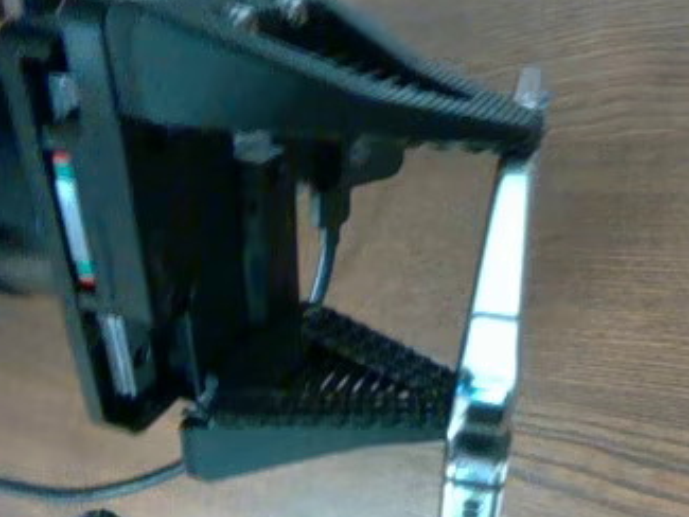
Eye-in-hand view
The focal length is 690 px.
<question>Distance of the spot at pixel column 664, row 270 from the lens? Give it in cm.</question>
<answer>27.5 centimeters</answer>
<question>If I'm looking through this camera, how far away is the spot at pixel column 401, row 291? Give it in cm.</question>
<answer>37.3 centimeters</answer>
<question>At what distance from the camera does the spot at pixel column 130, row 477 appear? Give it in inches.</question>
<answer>19.7 inches</answer>
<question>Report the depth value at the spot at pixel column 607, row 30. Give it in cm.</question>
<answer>32.3 centimeters</answer>
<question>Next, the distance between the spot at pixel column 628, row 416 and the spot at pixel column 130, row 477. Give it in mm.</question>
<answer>360 millimeters</answer>
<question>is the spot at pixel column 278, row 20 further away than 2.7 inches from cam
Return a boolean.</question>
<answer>True</answer>
